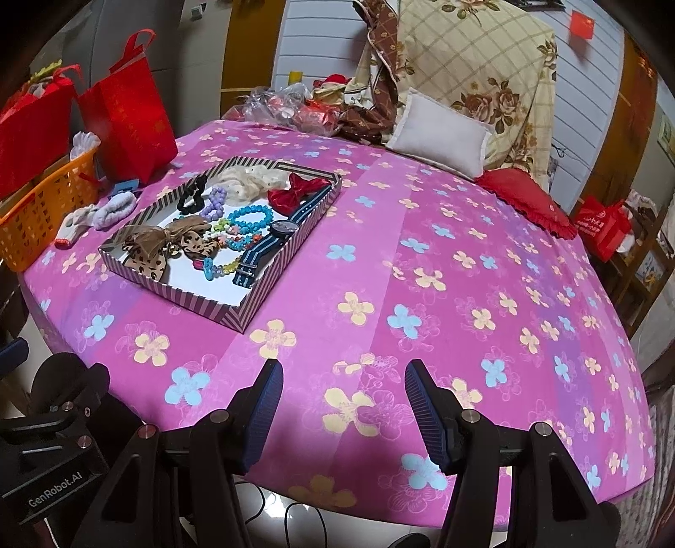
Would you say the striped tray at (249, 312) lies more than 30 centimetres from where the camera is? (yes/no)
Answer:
No
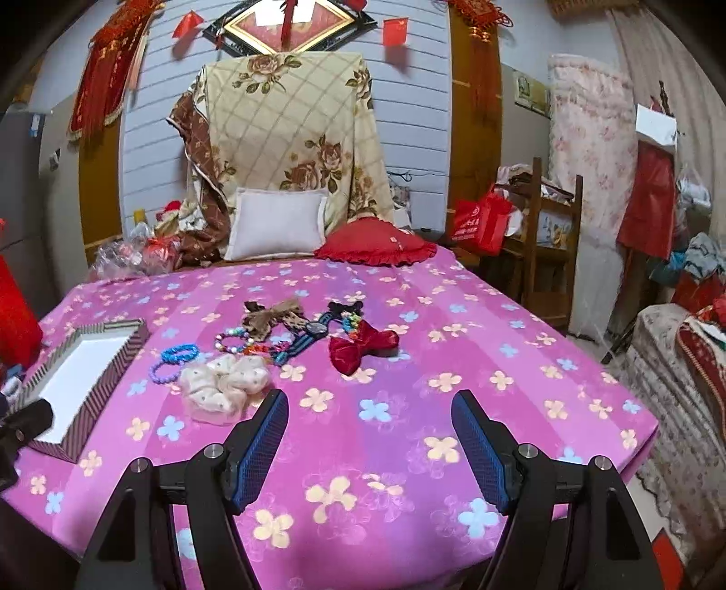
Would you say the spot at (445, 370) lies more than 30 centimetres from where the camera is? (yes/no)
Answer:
Yes
